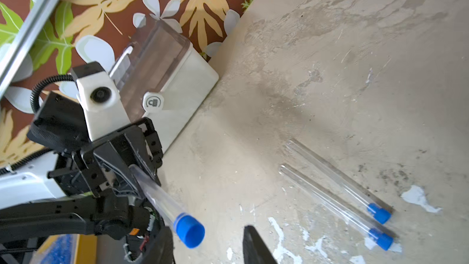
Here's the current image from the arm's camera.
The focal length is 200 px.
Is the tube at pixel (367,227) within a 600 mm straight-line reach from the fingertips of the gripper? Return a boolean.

True

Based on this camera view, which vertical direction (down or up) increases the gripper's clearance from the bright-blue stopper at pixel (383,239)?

Up

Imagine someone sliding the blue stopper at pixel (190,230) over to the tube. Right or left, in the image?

Right

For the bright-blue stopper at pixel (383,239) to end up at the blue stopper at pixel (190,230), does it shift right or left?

Left

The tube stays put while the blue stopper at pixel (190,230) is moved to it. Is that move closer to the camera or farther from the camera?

Farther

